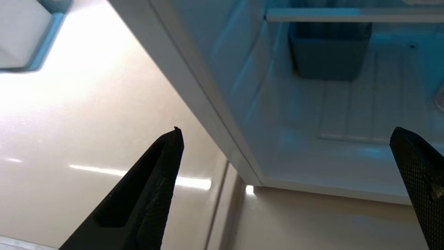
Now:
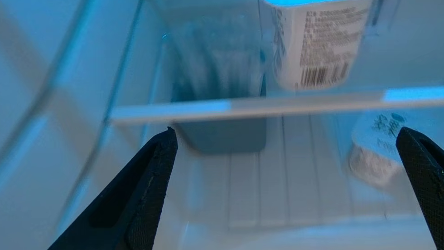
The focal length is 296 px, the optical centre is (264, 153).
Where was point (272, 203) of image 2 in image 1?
[358, 122]
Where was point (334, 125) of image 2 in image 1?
[425, 65]
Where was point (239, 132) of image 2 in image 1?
[340, 57]
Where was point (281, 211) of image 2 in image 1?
[365, 130]
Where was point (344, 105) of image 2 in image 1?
out of view
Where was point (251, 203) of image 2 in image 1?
[339, 120]
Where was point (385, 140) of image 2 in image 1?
out of view
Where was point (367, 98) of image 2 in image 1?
out of view
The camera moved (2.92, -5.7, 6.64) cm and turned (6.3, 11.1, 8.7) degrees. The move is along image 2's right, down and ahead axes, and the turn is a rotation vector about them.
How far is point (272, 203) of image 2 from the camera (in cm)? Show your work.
In image 1: (358, 122)
Lens distortion: small
Corrected for the turn = (358, 122) rotated by (-6.3, -11.1, -8.7) degrees = (295, 146)
Shift in y = 146 - 203 = -57 px
Pixels from centre = 146 - 153 = -7 px
Depth = (focal length * move down - pixels from centre * move ahead) / shift = (296 * (-5.7) - (-7) * 6.64) / (-57) = (-1687.2 - (-46.48)) / (-57) = -1640.72 / (-57) = 28.8 cm
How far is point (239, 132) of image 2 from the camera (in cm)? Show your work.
In image 1: (340, 57)
Lens distortion: small
Corrected for the turn = (340, 57) rotated by (-6.3, -11.1, -8.7) degrees = (268, 88)
Shift in y = 88 - 132 = -44 px
Pixels from centre = 88 - 153 = -65 px
Depth = (focal length * move down - pixels from centre * move ahead) / shift = (296 * (-5.7) - (-65) * 6.64) / (-44) = (-1687.2 - (-431.6)) / (-44) = -1255.6 / (-44) = 28.5 cm
